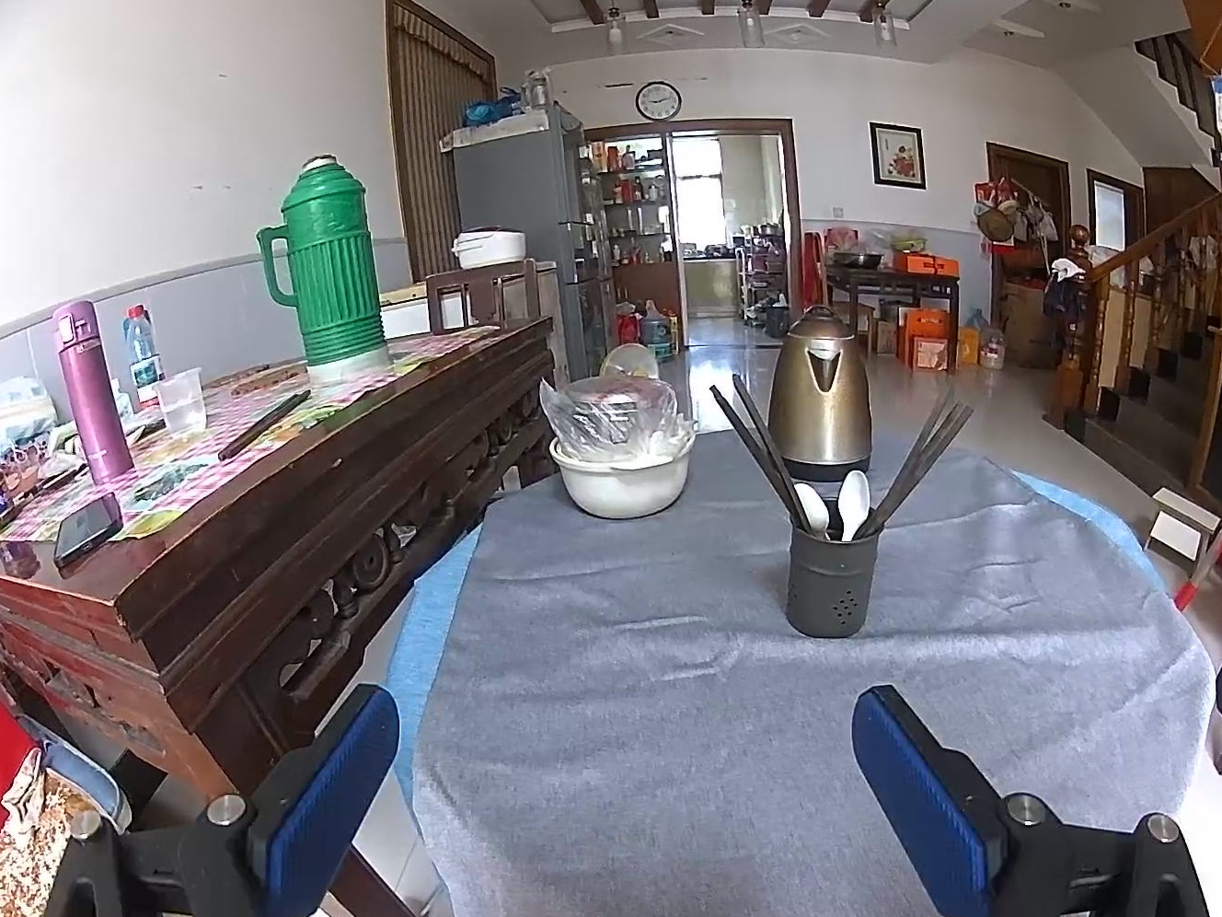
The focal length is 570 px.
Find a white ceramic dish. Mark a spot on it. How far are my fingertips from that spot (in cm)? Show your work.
Where the fingertips would meet: pixel (618, 678), depth ≈ 13.1 cm
White ceramic dish: pixel (609, 492), depth ≈ 66.8 cm
Ahead = object depth - fingertip depth = 66.8 - 13.1 = 53.7 cm
Right of the fingertips ≈ -1.2 cm
Down from the fingertips ≈ -8.1 cm
Distance = √(ahead² + right² + down²) = √(53.7² + (-1.2)² + (-8.1)²) = 54.3 cm
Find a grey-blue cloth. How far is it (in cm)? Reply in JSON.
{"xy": [655, 828], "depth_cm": 32.3}
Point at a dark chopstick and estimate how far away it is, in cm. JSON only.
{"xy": [277, 412], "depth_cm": 56.1}
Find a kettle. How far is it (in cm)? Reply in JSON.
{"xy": [818, 421], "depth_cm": 71.1}
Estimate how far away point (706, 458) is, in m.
0.841
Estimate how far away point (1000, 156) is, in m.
3.259
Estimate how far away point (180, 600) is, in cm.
29.0
